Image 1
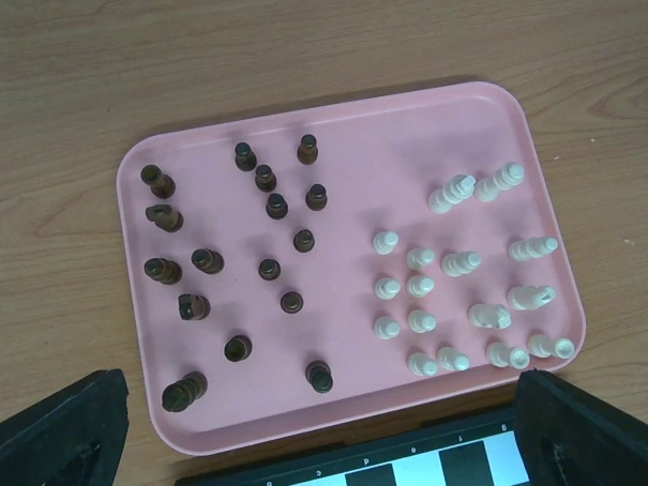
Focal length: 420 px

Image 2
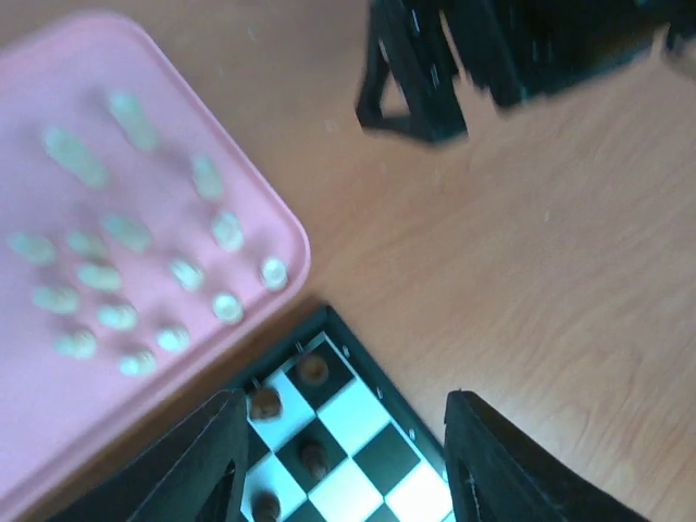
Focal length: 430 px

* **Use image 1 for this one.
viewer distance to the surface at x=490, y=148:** 32.8 cm
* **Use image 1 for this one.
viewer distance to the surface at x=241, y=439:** 26.8 cm
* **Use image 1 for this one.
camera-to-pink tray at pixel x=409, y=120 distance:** 32.6 cm
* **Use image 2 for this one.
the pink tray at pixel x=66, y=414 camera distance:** 23.7 cm
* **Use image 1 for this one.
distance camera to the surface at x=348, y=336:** 29.5 cm
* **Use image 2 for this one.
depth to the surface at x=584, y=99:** 33.7 cm
